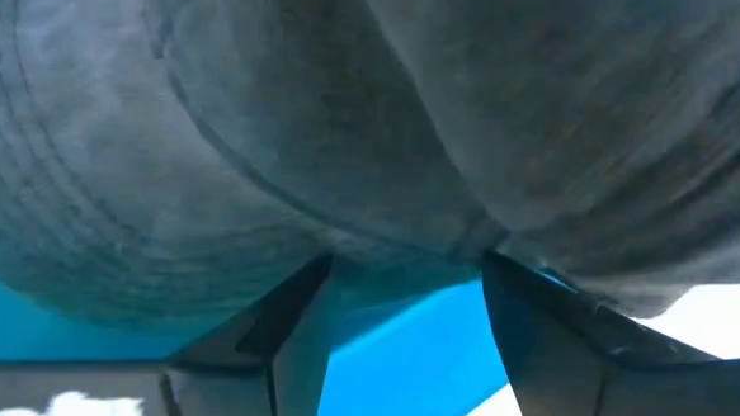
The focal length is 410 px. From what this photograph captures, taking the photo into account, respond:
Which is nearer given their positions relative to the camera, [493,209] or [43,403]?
[43,403]

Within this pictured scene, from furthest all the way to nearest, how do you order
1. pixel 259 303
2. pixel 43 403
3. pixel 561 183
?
pixel 561 183 > pixel 259 303 > pixel 43 403

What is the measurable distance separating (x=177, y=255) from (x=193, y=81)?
50mm

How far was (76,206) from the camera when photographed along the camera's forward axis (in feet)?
0.397

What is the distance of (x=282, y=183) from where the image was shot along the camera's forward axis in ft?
0.376

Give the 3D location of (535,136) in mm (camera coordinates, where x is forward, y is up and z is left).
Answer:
(98, 17, -40)

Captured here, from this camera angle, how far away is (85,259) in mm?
126

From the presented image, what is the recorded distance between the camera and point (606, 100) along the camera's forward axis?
92mm

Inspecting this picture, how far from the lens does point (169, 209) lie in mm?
120

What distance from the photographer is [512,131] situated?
99 mm

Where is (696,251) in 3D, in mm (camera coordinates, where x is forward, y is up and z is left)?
(96, -10, -78)

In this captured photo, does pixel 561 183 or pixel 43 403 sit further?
pixel 561 183

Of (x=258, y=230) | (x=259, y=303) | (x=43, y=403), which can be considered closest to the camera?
(x=43, y=403)

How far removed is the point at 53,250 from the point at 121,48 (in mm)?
64

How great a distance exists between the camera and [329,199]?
114 mm

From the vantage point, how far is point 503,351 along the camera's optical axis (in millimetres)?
94

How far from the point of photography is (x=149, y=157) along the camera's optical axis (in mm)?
119

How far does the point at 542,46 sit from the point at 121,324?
14.6cm

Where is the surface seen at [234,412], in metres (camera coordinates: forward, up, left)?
(0.047, -0.023, 0.015)

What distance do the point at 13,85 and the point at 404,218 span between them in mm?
114

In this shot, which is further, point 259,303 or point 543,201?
point 543,201

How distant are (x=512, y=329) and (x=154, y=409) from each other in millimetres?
73

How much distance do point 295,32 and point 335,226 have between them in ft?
0.169
